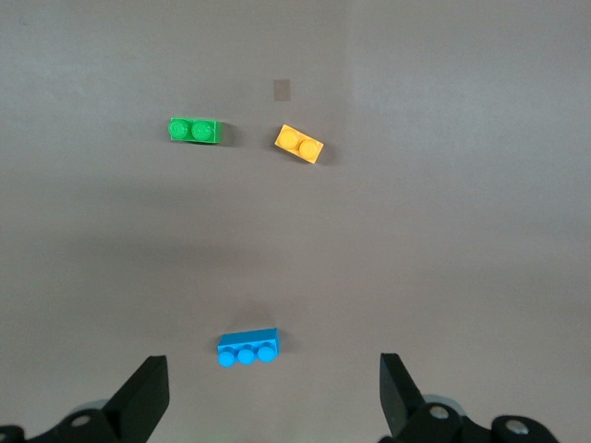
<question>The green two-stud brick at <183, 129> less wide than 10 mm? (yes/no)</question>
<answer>no</answer>
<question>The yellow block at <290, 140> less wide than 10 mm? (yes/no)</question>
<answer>no</answer>
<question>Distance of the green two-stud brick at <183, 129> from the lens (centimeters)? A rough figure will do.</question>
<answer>48 cm</answer>
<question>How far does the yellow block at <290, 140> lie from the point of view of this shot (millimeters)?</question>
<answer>492 mm</answer>
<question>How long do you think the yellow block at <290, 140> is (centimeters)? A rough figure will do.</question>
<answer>6 cm</answer>
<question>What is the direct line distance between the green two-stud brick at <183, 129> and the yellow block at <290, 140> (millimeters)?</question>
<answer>146 mm</answer>
